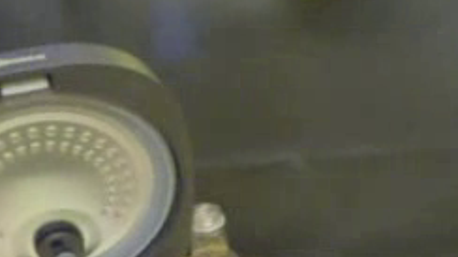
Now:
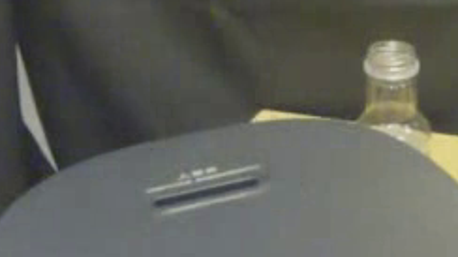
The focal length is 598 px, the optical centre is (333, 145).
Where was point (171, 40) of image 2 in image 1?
hidden
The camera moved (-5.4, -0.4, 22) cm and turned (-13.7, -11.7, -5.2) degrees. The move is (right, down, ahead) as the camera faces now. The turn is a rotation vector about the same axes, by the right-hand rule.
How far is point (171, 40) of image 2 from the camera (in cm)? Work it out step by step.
In image 1: hidden, so can't triangulate
Depth: about 81.9 cm
